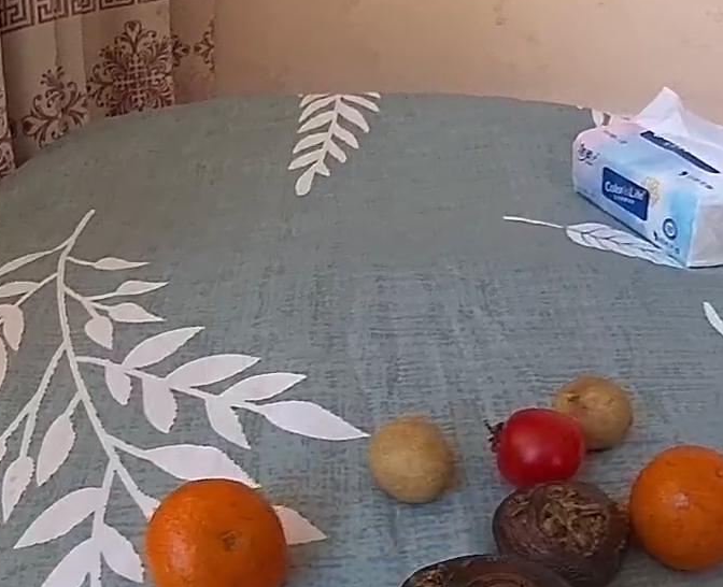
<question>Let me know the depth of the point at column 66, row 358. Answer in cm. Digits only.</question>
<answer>27.5</answer>
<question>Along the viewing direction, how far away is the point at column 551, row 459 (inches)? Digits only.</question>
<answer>7.6</answer>
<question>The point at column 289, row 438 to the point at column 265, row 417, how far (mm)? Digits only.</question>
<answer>16</answer>
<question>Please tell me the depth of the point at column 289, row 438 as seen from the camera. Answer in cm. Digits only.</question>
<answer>23.0</answer>
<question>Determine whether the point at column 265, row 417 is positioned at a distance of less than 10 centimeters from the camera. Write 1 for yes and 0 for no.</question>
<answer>0</answer>
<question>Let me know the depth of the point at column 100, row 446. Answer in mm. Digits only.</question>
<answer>229</answer>
